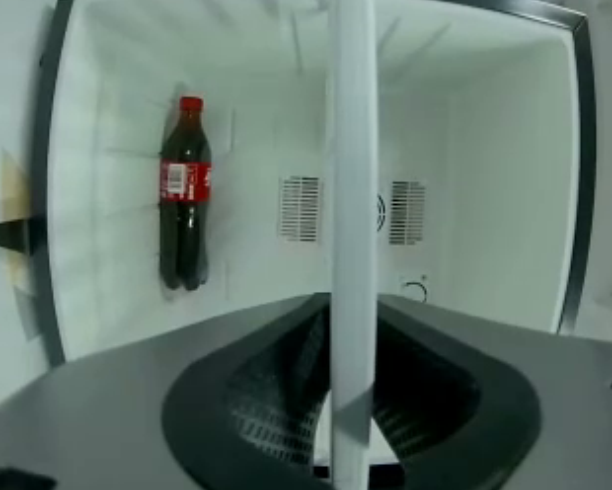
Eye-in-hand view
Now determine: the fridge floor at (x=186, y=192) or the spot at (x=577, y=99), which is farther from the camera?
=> The fridge floor at (x=186, y=192)
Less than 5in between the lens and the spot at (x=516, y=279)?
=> No
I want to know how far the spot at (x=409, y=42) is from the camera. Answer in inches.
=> About 7.8in
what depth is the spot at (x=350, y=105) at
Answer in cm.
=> About 7.5cm
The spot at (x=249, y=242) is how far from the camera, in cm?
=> About 40.5cm
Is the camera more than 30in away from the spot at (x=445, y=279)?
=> No
